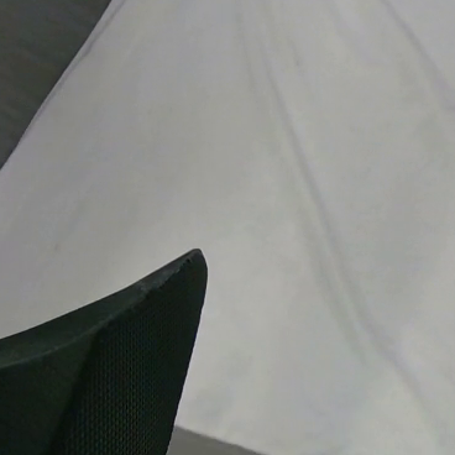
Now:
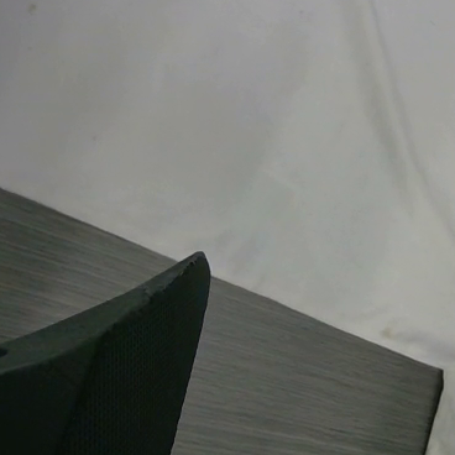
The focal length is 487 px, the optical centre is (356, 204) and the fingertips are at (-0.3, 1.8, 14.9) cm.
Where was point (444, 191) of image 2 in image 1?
[396, 341]
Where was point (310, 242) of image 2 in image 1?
[272, 395]
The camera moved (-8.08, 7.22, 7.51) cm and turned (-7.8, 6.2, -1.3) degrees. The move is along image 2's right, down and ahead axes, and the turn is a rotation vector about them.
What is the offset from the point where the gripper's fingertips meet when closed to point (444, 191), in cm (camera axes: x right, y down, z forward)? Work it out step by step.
Same point in image 1: (396, 341)
Lens distortion: small
Corrected for the turn = (396, 341) rotated by (7.8, -6.2, 1.3) degrees = (340, 272)
Parallax in x = 340 - 444 = -104 px
Pixels from centre = 340 - 356 = -16 px
Depth = (focal length × move right - pixels from centre × move ahead) / parallax = (487 × (-8.08) - (-16) × 7.51) / (-104) = (-3934.96 - (-120.16)) / (-104) = -3814.8 / (-104) = 36.7 cm
Right of the camera = (x - centre x) × depth / focal length = (444 - 356) × 36.7 / 487 = 6.6 cm
Down from the camera = (y - centre y) × depth / focal length = (191 - 204) × 36.7 / 487 = -1.0 cm
From the fingertips = (right, down, depth) - fingertips = (6.6, -1.0, 36.7) - (-0.3, 1.8, 14.9) = (6.9, -2.8, 21.8) cm
Between the fingers? no
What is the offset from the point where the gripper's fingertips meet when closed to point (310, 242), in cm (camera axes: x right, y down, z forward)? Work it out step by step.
Same point in image 1: (272, 395)
Lens distortion: small
Corrected for the turn = (272, 395) rotated by (7.8, -6.2, 1.3) degrees = (218, 323)
Parallax in x = 218 - 310 = -92 px
Pixels from centre = 218 - 356 = -138 px
Depth = (focal length × move right - pixels from centre × move ahead) / parallax = (487 × (-8.08) - (-138) × 7.51) / (-92) = (-3934.96 - (-1036.38)) / (-92) = -2898.58 / (-92) = 31.5 cm
Right of the camera = (x - centre x) × depth / focal length = (310 - 356) × 31.5 / 487 = -3.0 cm
Down from the camera = (y - centre y) × depth / focal length = (242 - 204) × 31.5 / 487 = 2.5 cm
From the fingertips = (right, down, depth) - fingertips = (-3.0, 2.5, 31.5) - (-0.3, 1.8, 14.9) = (-2.7, 0.7, 16.6) cm
Between the fingers? no
